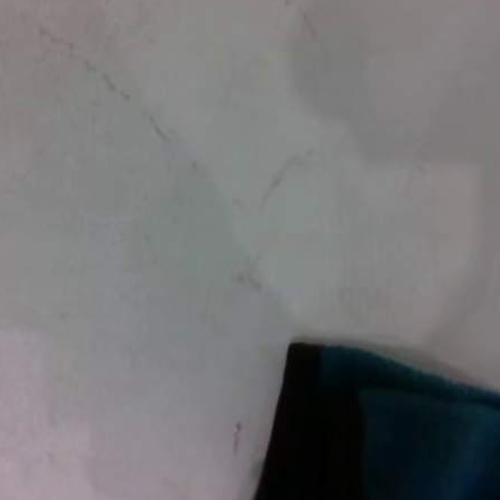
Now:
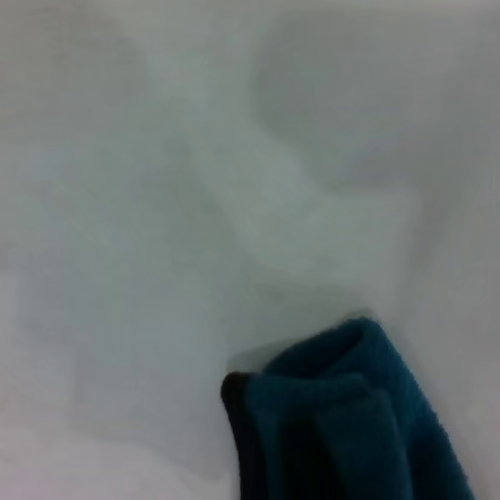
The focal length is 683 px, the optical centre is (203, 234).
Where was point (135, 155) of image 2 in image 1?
[74, 148]
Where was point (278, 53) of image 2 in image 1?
[219, 13]
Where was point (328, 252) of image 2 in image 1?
[307, 226]
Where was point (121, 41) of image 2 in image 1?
[41, 25]
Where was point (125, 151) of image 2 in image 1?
[62, 145]
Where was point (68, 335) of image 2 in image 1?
[31, 352]
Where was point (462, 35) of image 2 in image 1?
out of view
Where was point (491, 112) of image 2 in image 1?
[475, 43]
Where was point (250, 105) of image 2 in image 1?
[195, 75]
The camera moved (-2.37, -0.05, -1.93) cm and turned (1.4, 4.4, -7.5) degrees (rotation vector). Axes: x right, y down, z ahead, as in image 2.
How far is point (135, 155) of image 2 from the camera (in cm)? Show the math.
In image 1: (74, 148)
Lens distortion: small
With the camera's turn undone = (74, 148) rotated by (-1.4, -4.4, 7.5) degrees = (31, 144)
Disparity in x = 31 − 135 = -104 px
Pixels from centre = 31 − 203 = -172 px
Depth = (focal length × move right − pixels from centre × move ahead) ÷ disparity = (683 × (-2.37) − (-172) × (-1.93)) ÷ (-104) = (-1618.71 − 331.96) ÷ (-104) = -1950.67 ÷ (-104) = 18.8 cm
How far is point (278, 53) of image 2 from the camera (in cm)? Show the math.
In image 1: (219, 13)
Lens distortion: small
With the camera's turn undone = (219, 13) rotated by (-1.4, -4.4, 7.5) degrees = (194, 32)
Disparity in x = 194 − 278 = -84 px
Pixels from centre = 194 − 203 = -9 px
Depth = (focal length × move right − pixels from centre × move ahead) ÷ disparity = (683 × (-2.37) − (-9) × (-1.93)) ÷ (-84) = (-1618.71 − 17.37) ÷ (-84) = -1636.08 ÷ (-84) = 19.5 cm
